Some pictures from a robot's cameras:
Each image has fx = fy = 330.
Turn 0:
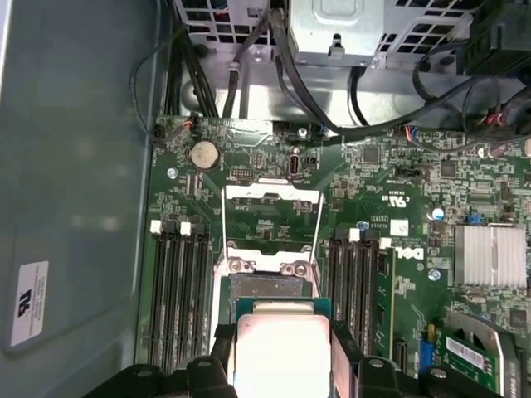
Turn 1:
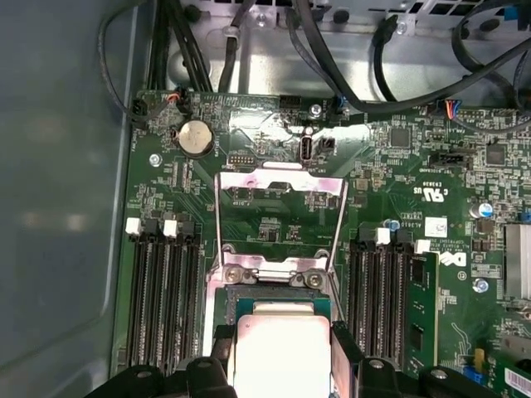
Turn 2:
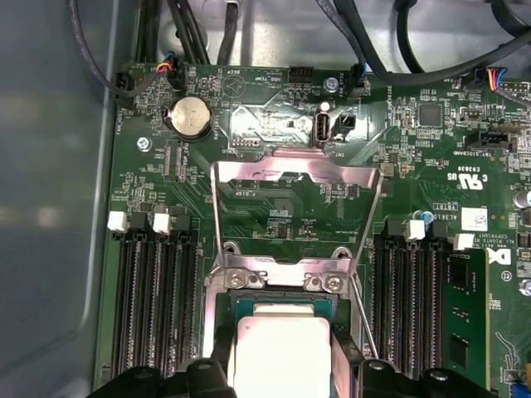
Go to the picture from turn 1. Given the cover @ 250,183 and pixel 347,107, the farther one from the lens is pixel 347,107.
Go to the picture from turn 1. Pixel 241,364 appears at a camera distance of 14.6 cm.
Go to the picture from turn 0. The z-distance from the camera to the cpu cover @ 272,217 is 24.1 cm.
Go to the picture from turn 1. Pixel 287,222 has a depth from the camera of 19.4 cm.
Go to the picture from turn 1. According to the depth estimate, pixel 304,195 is 19.5 cm from the camera.
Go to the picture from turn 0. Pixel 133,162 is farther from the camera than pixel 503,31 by 4.5 cm.
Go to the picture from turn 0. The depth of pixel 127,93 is 20.4 cm.
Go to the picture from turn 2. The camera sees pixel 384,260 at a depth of 16.0 cm.
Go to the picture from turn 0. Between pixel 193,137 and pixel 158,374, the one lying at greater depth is pixel 193,137.
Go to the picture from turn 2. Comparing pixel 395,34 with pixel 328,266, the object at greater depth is pixel 395,34.
